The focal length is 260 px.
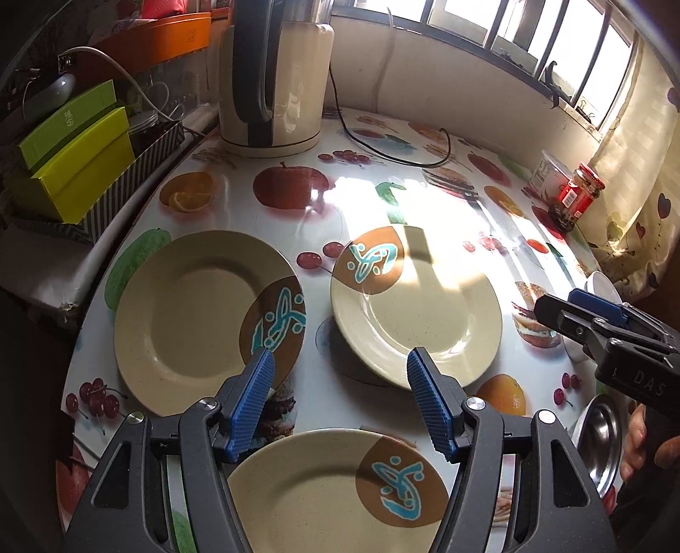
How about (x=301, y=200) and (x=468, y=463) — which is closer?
(x=468, y=463)

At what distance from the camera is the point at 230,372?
15.0cm

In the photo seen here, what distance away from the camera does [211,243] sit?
192mm

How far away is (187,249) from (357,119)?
388mm

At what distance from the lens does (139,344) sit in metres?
0.143

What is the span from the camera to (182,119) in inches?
13.85

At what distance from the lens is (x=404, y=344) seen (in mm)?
181

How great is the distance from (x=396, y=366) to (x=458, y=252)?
13.8 centimetres

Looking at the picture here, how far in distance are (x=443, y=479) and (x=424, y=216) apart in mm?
256

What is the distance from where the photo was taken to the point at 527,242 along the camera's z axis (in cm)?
29.7

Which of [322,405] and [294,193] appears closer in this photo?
[322,405]

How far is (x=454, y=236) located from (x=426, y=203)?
0.054 meters

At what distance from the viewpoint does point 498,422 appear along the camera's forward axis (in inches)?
2.37

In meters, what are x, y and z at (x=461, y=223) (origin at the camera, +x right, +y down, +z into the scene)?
(0.149, -0.075, 0.283)

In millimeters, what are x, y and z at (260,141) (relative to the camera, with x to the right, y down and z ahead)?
(-93, -174, 271)

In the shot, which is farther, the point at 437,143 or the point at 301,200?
the point at 437,143

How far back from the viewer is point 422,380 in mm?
91

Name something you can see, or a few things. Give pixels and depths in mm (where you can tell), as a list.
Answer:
- striped tray (145, 164): 243 mm
- steel bowl (599, 438)
- electric kettle (272, 77): 204 mm
